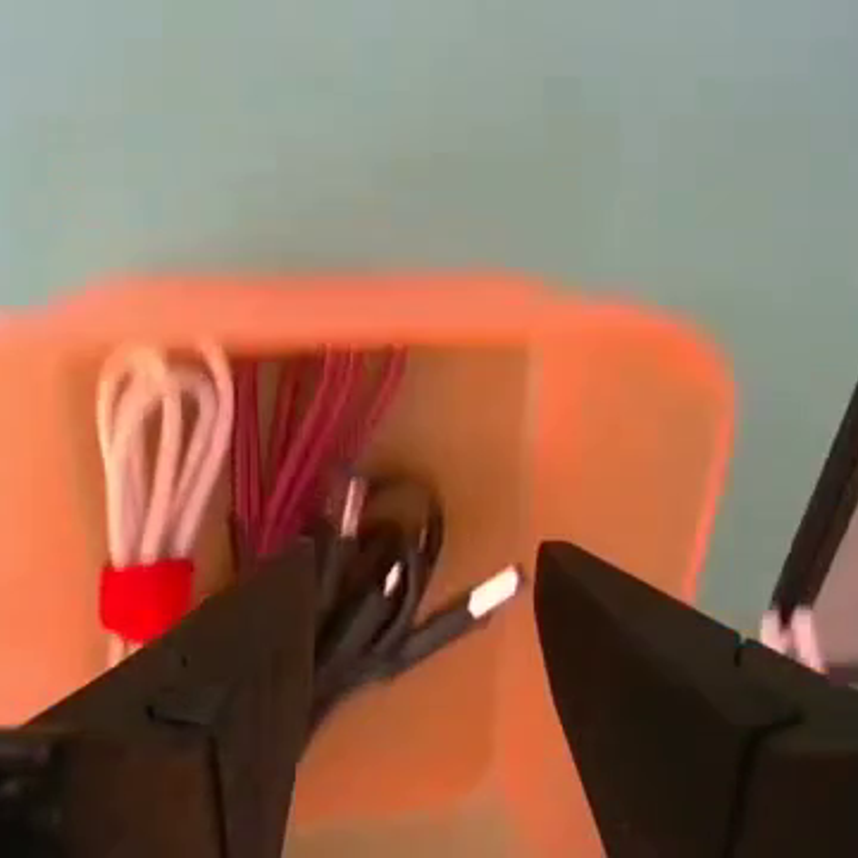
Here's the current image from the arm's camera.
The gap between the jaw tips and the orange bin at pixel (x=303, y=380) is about 9 centimetres.
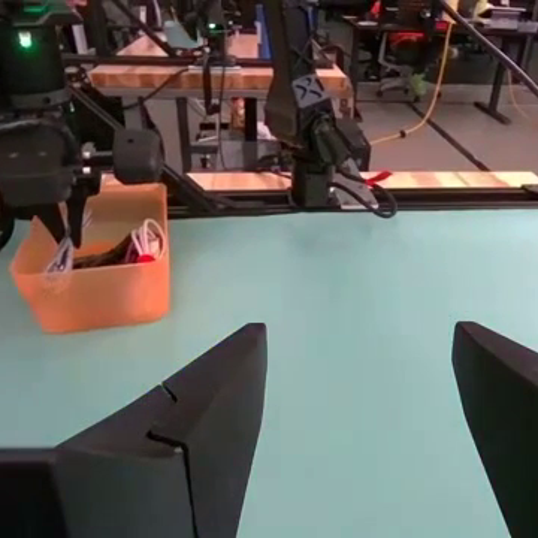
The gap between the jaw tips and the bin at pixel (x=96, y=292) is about 37 centimetres.
